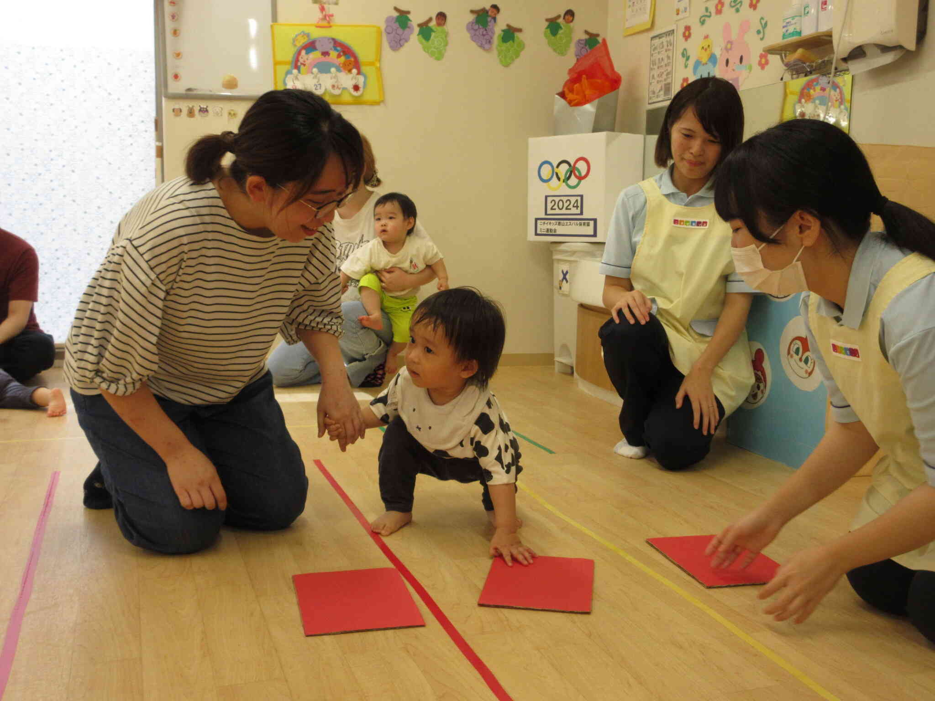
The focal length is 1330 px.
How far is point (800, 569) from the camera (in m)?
2.114
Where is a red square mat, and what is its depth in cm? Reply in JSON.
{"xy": [702, 563], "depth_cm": 263.9}
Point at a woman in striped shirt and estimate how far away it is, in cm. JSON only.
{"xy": [215, 329], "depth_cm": 262.0}
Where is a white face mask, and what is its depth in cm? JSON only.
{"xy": [767, 276], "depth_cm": 231.2}
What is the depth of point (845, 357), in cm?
232.9
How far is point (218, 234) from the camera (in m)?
2.533
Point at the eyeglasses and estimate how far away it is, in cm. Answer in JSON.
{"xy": [326, 205], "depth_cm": 243.3}
